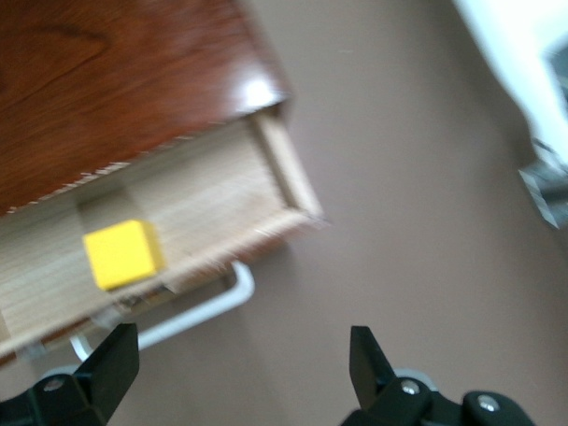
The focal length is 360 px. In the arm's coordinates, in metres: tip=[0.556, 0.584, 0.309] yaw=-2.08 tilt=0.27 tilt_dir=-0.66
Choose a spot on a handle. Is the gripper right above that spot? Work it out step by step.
Handle: at (193, 313)
Going straight down, the gripper lands at: (252, 285)
Gap right in the image ≈ -0.052 m
Gap up in the image ≈ -0.013 m
Image right, in the arm's axes = (cos(yaw), sin(yaw)) = (cos(-2.08), sin(-2.08)) = (-0.487, -0.873)
Image up, in the arm's axes = (-sin(yaw), cos(yaw)) = (0.873, -0.487)
Move = gap right × image right + gap up × image up = -0.052 × (-0.487, -0.873) + (-0.013) × (0.873, -0.487) = (0.014, 0.052) m
Target = tip + move = (0.556, 0.584) + (0.014, 0.052) = (0.570, 0.636) m
Length of the move = √(0.014² + 0.052²) = 0.054 m
Lined up (within 0.02 m)? 0.054 ≥ 0.02, so no
